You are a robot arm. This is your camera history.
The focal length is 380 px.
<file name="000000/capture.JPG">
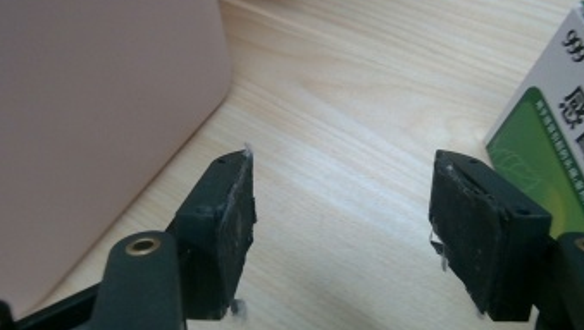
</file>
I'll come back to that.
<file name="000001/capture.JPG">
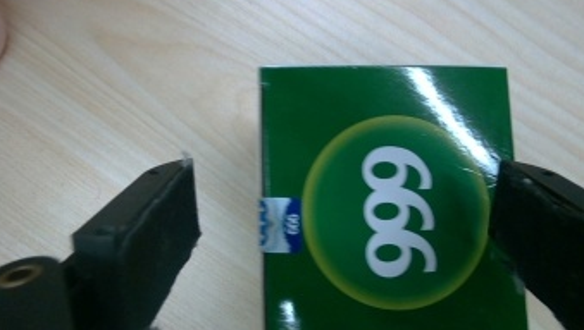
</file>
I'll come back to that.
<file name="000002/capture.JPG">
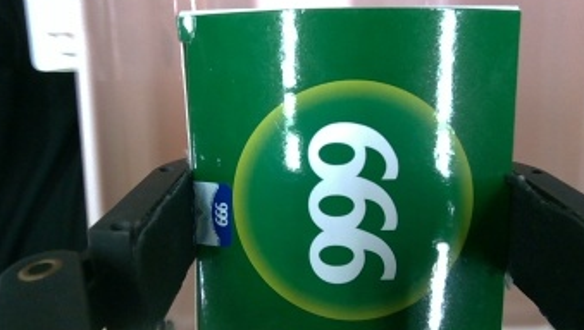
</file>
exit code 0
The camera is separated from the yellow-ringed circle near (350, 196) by 3.2 inches.
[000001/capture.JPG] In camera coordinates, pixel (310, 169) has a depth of 4.1 inches.
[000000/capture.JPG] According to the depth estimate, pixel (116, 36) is 4.7 inches from the camera.
